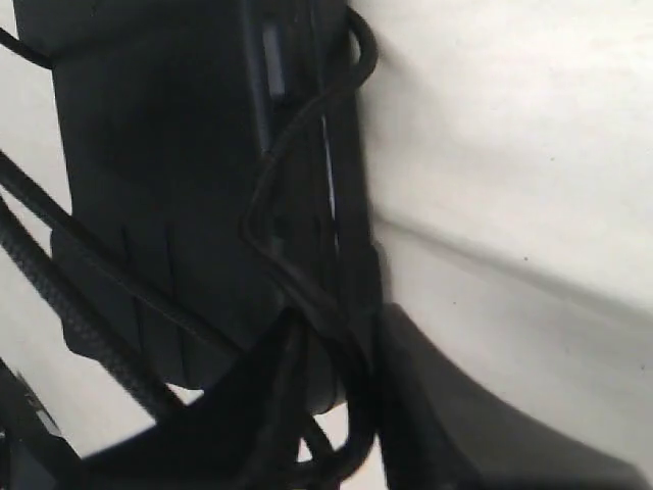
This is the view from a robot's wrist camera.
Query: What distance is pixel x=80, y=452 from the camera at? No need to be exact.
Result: Roughly 48 cm.
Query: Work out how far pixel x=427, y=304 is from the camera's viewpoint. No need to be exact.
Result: Somewhere near 21 cm.
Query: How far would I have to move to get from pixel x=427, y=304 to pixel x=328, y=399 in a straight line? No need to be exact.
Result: Approximately 6 cm.
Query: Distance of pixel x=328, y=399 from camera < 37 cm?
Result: yes
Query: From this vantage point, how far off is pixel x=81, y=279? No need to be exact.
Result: 29 cm from the camera.
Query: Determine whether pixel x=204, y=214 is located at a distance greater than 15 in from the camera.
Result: no
